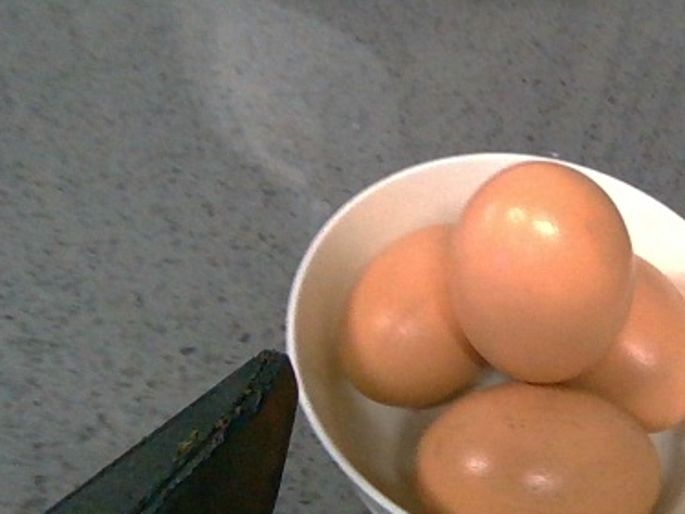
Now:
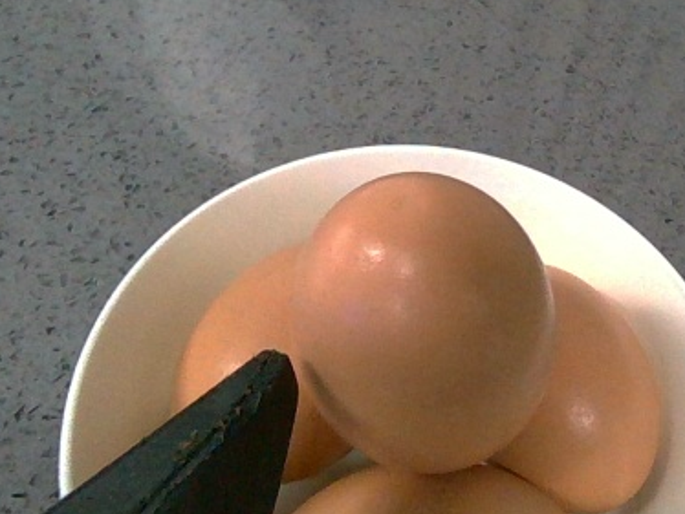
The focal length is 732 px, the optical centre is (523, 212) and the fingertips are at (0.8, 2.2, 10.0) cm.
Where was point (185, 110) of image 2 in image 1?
[303, 132]
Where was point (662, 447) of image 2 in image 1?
out of view
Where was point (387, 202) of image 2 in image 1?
[524, 181]
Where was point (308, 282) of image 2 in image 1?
[466, 239]
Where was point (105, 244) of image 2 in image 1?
[254, 235]
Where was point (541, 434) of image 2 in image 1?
[620, 368]
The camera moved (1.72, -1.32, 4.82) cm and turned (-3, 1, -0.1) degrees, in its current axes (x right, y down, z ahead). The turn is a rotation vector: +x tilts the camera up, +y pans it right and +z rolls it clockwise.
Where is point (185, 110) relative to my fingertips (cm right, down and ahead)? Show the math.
Same point in image 1: (303, 132)
Lens distortion: small
Corrected for the turn = (303, 132) rotated by (3, -1, 0.1) degrees = (288, 92)
Disparity in x = 288 - 185 = 103 px
Pixels from centre = 288 - 523 = -235 px
Depth = (focal length * move right - pixels from centre * move ahead) / disparity = (732 * 1.72 - (-235) * 4.82) / 103 = (1259.04 - (-1132.7)) / 103 = 2391.74 / 103 = 23.2 cm
Right of the camera = (x - centre x) * depth / focal length = (185 - 523) * 23.2 / 732 = -10.7 cm
Down from the camera = (y - centre y) * depth / focal length = (110 - 212) * 23.2 / 732 = -3.2 cm
Offset = (right, down, depth) - fingertips = (-10.7, -3.2, 23.2) - (0.8, 2.2, 10.0) = (-11.5, -5.4, 13.2) cm
Would the fingertips close on that exact spot? no
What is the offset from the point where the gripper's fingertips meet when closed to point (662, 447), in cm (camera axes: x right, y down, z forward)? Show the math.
Same point in image 1: out of view, so can't triangulate
Depth: about 14.7 cm
Right of the camera = (x - centre x) * depth / focal length = (662 - 523) * 14.7 / 732 = 2.8 cm
Down from the camera = (y - centre y) * depth / focal length = (447 - 212) * 14.7 / 732 = 4.7 cm
Offset = (right, down, depth) - fingertips = (2.8, 4.7, 14.7) - (0.8, 2.2, 10.0) = (2.0, 2.5, 4.7) cm
Would the fingertips close on that exact spot? no
